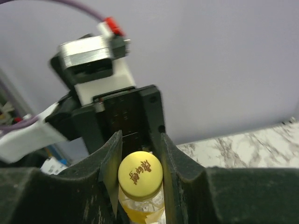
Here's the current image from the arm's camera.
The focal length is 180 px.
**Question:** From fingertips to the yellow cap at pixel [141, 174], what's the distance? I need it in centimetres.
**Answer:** That's about 4.0 centimetres.

